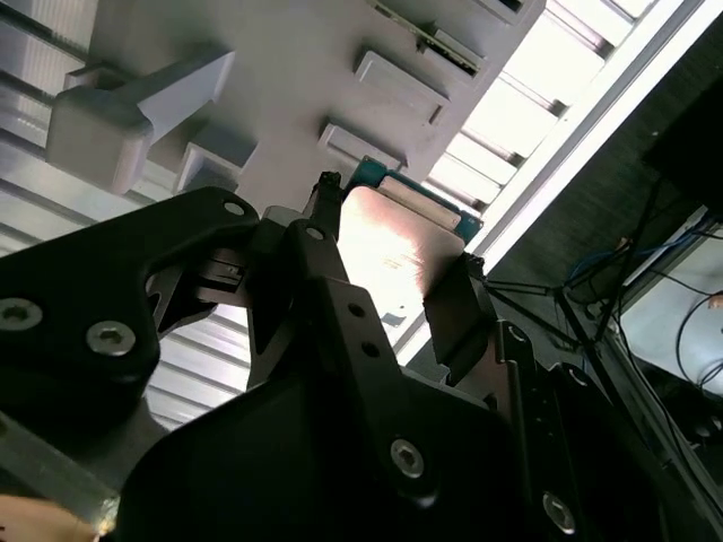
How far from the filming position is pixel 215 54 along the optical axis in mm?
249

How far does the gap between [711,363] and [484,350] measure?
64.32 inches

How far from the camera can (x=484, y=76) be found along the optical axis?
0.27 meters

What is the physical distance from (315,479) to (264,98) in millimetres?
259

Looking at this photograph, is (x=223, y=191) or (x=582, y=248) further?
(x=582, y=248)

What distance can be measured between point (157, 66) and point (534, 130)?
9.39 inches

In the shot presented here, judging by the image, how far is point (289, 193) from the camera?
1.025 ft

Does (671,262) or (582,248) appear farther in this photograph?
(582,248)

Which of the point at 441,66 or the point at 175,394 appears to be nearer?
the point at 441,66

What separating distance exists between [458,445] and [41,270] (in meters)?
0.07

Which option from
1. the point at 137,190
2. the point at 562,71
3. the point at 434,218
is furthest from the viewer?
the point at 137,190

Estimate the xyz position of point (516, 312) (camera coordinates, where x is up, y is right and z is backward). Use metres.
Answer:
(-0.142, 0.517, -1.471)

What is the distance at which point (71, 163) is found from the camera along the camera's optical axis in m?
0.16

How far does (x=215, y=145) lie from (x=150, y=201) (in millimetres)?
96

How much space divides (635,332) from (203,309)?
1.46m

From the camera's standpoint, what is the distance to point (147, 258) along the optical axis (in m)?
0.08

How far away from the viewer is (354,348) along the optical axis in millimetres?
76

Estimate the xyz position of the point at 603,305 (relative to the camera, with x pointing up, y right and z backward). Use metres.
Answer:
(-0.108, 0.720, -1.312)

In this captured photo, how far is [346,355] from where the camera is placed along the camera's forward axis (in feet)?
0.24

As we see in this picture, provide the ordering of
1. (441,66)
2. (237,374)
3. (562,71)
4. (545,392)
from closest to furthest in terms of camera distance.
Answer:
(545,392), (441,66), (562,71), (237,374)

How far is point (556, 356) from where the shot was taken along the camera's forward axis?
1.51 m

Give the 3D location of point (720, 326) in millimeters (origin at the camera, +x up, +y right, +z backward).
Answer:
(-166, 1030, -1265)

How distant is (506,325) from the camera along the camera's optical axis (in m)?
0.12
